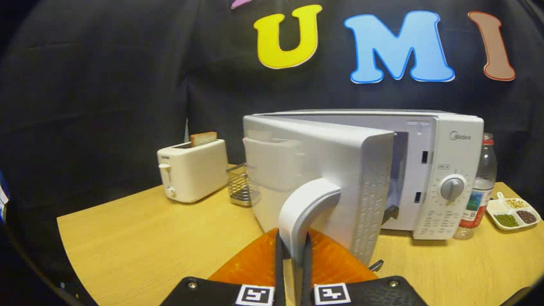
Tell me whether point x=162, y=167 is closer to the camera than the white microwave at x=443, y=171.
no
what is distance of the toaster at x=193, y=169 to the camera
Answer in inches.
21.4 in
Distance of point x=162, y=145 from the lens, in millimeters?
969 mm
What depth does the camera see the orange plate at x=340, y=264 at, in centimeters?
9.0 cm
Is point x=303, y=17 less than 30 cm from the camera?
no
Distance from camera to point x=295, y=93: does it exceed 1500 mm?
no
